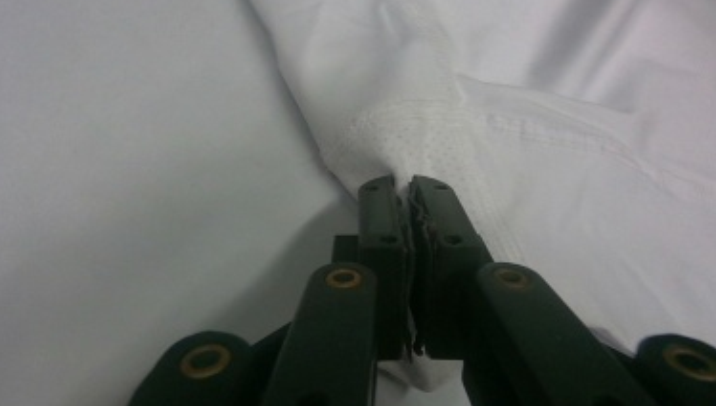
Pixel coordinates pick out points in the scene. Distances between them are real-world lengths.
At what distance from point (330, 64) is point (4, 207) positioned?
3.34 inches

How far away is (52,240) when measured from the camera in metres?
0.10

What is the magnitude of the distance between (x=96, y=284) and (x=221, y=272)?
27 mm

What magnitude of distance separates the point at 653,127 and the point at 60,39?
198 mm

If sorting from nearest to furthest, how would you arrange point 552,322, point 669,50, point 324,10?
point 552,322 < point 324,10 < point 669,50

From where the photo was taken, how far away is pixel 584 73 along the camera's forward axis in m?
0.16

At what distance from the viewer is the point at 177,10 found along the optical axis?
0.413ft

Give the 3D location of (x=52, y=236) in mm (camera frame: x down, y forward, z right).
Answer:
(8, 96, -70)

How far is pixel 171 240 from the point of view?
10.1 cm

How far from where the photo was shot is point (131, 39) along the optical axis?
0.12 metres

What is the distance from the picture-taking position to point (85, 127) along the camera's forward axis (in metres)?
0.11

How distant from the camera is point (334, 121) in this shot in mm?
106

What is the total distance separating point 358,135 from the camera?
0.346 ft

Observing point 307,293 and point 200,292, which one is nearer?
point 307,293

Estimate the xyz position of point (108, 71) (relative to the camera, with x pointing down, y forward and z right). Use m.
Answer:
(-0.036, 0.114, -0.069)

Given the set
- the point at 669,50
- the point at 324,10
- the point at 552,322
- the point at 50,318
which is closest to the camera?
the point at 552,322

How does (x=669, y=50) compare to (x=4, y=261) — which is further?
(x=669, y=50)

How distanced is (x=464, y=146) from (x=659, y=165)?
3.21 inches

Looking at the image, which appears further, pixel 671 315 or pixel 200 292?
pixel 671 315

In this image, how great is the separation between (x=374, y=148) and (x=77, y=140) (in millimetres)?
75

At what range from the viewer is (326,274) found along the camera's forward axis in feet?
0.24

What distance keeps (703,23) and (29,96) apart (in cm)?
26.0

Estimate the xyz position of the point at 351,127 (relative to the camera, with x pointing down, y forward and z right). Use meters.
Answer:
(-0.019, 0.106, -0.002)
